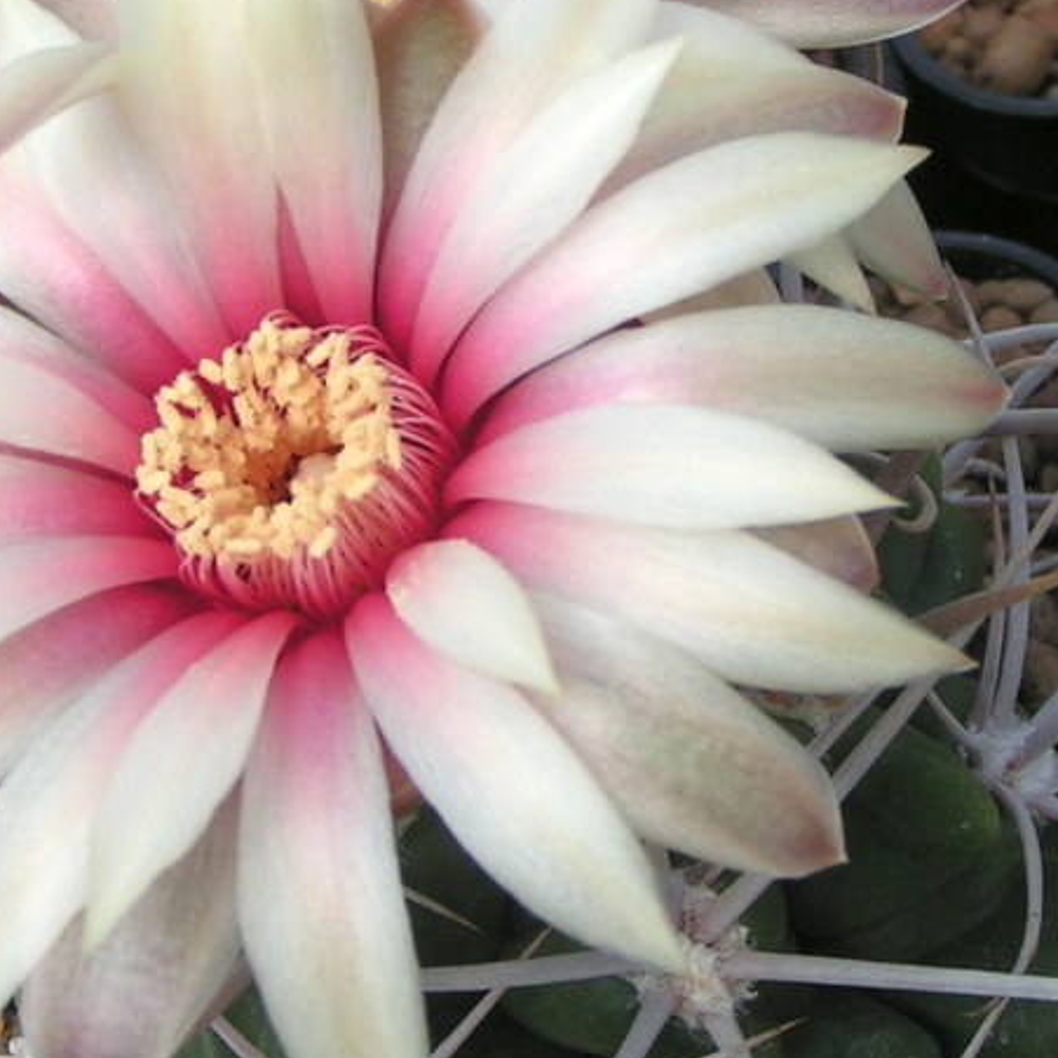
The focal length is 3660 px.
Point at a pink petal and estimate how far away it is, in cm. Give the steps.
Pixel: (777, 376)
Edges: (514, 385), (998, 381)
Span in pixels = sqrt((998 - 514)**2 + (385 - 381)**2) = 484 px
Physical span ~ 2.2 cm
Depth = focal length * physical span / span in pixels = 3660 * 2.2 / 484 = 16.6 cm
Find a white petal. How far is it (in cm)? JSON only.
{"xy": [336, 916], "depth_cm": 15.8}
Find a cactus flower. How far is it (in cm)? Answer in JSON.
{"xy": [313, 479], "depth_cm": 17.6}
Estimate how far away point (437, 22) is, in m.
0.174
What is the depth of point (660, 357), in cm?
16.6
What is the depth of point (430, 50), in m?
0.175
